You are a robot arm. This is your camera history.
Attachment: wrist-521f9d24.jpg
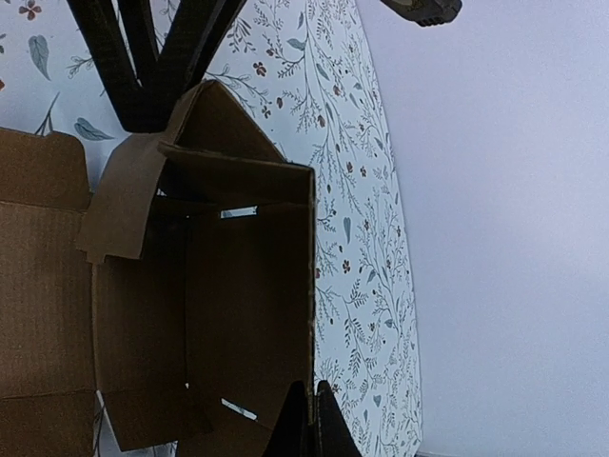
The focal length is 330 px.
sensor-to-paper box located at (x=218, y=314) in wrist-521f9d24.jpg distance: 16 cm
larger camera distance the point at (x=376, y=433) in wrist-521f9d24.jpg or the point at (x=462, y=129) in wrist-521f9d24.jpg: the point at (x=462, y=129) in wrist-521f9d24.jpg
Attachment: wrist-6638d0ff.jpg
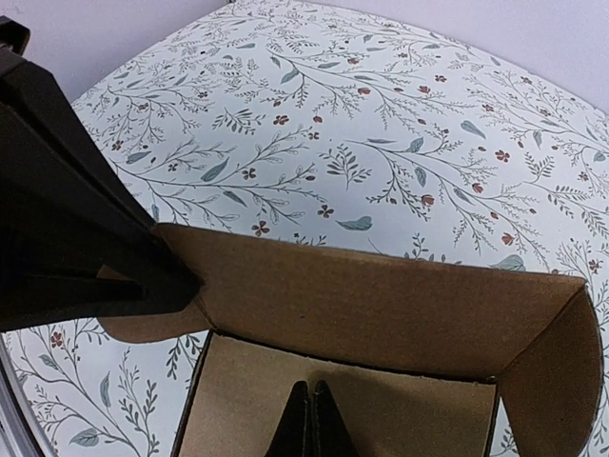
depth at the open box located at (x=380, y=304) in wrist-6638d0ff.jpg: 8 cm
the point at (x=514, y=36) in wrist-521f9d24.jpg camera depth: 39 cm
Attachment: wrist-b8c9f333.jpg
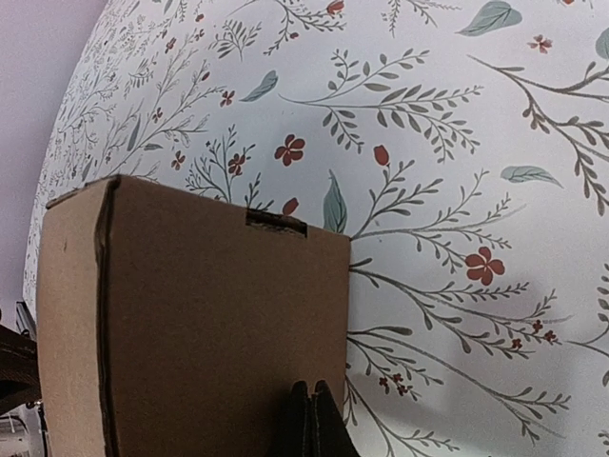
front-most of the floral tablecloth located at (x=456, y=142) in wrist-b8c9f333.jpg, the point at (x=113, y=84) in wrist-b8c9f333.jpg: the floral tablecloth located at (x=456, y=142) in wrist-b8c9f333.jpg
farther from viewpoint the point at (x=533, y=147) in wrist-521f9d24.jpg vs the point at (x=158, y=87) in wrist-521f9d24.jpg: the point at (x=533, y=147) in wrist-521f9d24.jpg
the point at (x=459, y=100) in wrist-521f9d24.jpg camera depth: 47 cm
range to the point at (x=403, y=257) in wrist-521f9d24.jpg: 54 cm
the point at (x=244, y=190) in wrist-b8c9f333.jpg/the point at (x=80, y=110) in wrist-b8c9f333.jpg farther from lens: the point at (x=80, y=110) in wrist-b8c9f333.jpg
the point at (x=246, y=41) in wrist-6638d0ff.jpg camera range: 46 cm
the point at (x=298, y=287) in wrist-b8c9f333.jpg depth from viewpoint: 10 cm
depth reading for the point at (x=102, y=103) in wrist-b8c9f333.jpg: 32 cm
